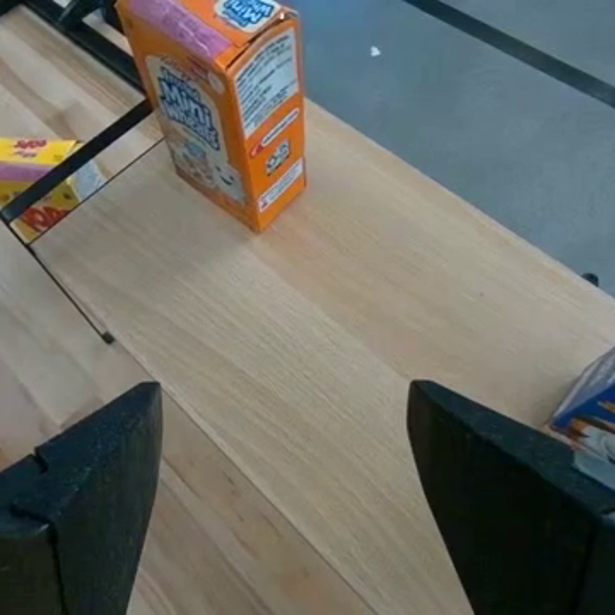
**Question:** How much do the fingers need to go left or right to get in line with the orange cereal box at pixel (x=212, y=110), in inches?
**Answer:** Left 0.9 inches.

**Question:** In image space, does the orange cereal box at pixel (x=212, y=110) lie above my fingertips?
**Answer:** Yes.

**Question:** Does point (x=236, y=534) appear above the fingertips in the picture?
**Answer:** No.

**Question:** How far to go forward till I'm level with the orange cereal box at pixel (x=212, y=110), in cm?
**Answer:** 16.6 centimeters.

